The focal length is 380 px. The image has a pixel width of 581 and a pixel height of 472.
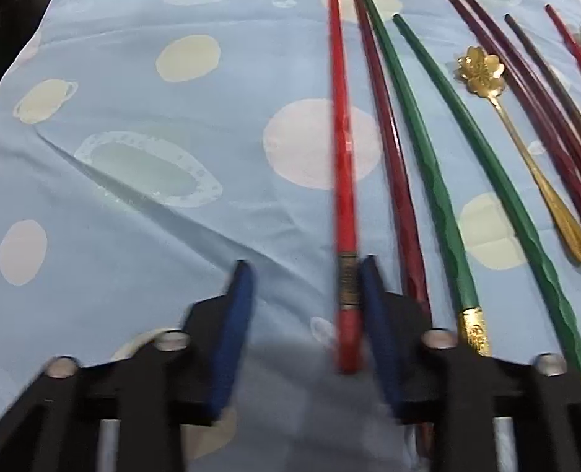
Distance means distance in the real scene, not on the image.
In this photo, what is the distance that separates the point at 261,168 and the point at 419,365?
0.10 m

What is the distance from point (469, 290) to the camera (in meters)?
0.12

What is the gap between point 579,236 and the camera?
126 millimetres

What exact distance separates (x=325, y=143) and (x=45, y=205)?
0.415ft

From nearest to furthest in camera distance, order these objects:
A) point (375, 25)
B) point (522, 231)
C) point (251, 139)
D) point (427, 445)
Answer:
point (427, 445), point (522, 231), point (251, 139), point (375, 25)

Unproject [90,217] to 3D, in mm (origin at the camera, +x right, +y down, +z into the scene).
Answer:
(-82, -5, 141)

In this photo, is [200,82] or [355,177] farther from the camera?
[200,82]

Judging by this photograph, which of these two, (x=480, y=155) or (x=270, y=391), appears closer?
(x=270, y=391)

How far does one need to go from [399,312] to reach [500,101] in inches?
5.04

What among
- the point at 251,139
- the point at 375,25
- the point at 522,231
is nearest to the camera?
the point at 522,231

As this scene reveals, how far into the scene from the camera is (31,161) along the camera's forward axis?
6.07 inches

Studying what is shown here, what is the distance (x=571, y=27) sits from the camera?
17.9 cm

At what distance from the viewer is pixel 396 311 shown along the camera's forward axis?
0.10 metres

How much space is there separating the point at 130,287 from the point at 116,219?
29mm

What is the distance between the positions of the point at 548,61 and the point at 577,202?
9.5cm

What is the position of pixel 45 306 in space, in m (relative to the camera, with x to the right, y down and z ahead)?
(-0.096, 0.032, 0.127)

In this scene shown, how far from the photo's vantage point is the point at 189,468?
10.6 centimetres

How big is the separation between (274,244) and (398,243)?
44 mm

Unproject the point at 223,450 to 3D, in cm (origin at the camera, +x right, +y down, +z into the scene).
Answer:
(-2.2, 7.0, 10.8)

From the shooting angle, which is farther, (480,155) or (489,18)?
(489,18)

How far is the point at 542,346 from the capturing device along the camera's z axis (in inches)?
4.47

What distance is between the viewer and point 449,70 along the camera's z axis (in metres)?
0.17

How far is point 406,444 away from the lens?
0.11 m
